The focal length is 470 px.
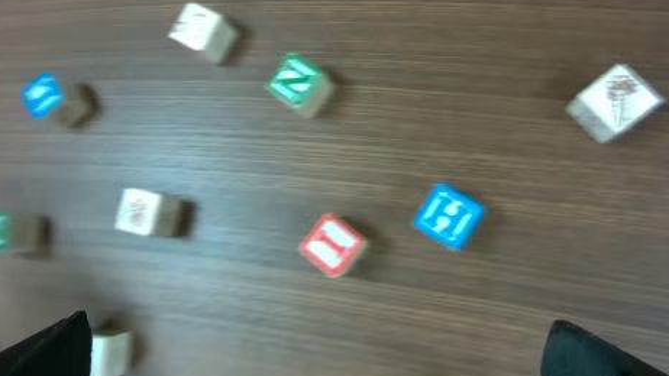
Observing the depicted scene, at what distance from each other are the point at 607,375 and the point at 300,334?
265 millimetres

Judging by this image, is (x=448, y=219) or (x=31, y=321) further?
(x=31, y=321)

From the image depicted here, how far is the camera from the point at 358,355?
314 millimetres

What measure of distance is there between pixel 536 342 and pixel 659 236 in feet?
0.317

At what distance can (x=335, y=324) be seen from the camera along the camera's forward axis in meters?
0.320

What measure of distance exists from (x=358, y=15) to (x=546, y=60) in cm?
13.4

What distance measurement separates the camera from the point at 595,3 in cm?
31.1

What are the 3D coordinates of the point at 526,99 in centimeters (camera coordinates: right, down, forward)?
(12.7, -5.9, 31.3)

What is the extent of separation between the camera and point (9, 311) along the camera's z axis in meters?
0.375

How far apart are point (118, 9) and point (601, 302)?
42.5 centimetres

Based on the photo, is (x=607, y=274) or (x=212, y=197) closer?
(x=607, y=274)

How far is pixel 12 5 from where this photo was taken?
41.8 cm

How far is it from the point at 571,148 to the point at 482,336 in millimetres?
132

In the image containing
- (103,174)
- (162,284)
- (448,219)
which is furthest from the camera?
(103,174)

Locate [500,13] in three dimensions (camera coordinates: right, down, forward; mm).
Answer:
(114, -121, 323)

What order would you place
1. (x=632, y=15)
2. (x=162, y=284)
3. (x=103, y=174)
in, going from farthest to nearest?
(x=103, y=174) → (x=162, y=284) → (x=632, y=15)

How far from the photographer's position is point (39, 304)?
14.55 inches

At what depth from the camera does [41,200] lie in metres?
0.383

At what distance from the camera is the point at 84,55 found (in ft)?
1.286

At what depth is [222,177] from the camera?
0.351 meters

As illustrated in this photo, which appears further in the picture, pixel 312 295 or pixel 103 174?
pixel 103 174

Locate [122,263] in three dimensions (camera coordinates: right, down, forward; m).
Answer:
(-0.164, 0.059, 0.359)

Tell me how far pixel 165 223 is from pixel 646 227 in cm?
31.4
